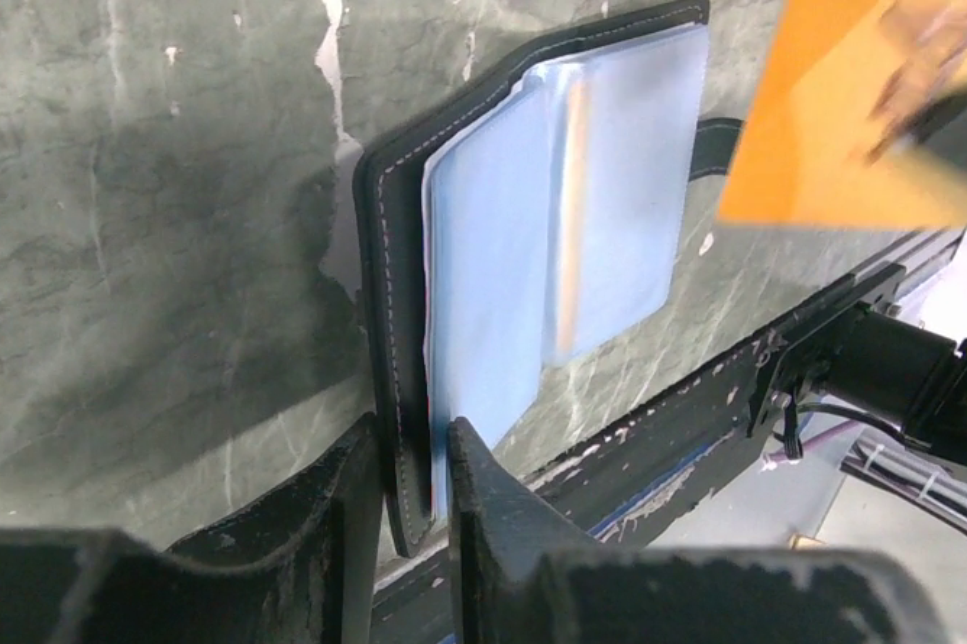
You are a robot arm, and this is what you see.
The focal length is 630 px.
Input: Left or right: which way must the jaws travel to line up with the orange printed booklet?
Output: right
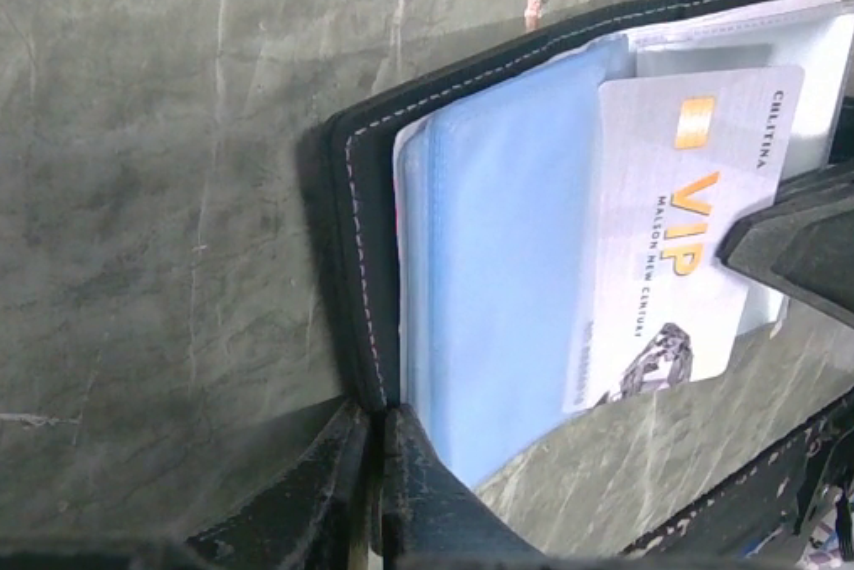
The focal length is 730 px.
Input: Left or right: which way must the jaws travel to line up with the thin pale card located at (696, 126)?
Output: right
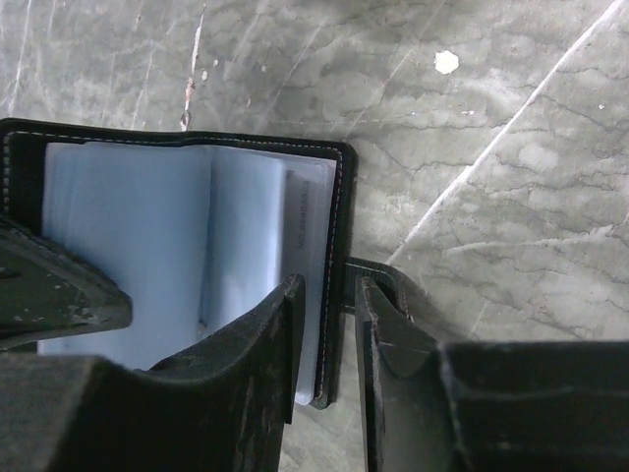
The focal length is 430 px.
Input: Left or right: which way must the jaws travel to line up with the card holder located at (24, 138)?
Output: left
